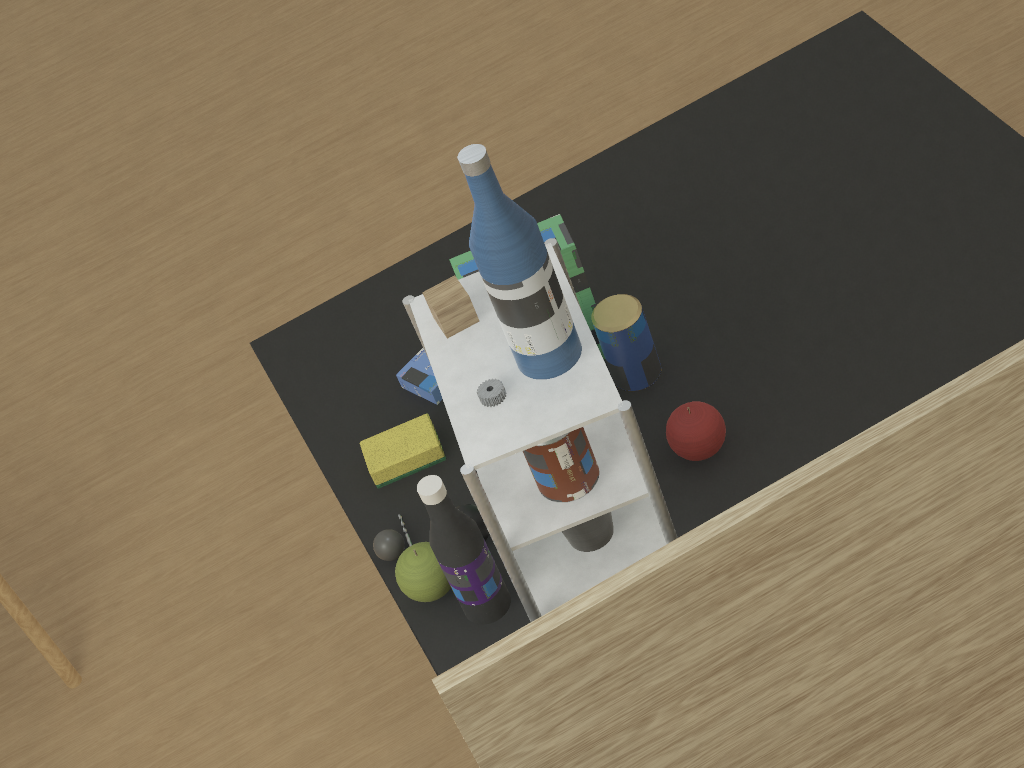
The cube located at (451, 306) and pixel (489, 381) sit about 0.11 m from each other.
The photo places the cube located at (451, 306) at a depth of 2.13 m.
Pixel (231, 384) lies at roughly 3.63 m from the camera.
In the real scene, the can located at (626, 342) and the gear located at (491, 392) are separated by 0.35 m, point to point.
